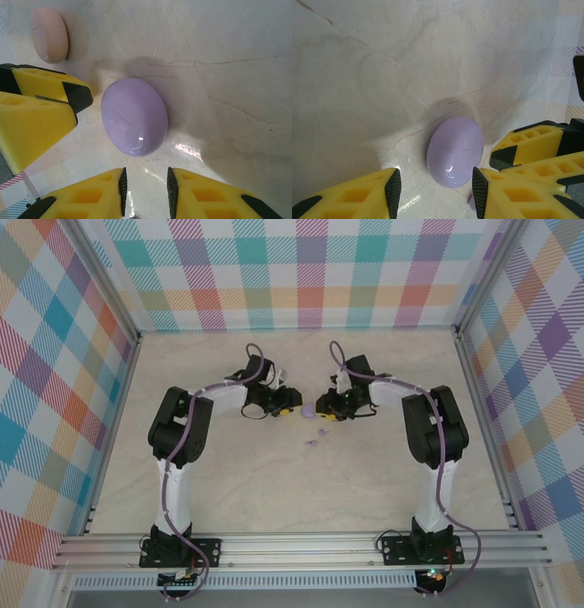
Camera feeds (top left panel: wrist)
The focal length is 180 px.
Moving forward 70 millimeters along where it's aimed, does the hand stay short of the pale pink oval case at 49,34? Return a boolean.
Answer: True
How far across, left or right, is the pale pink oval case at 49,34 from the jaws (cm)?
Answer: 8 centimeters left
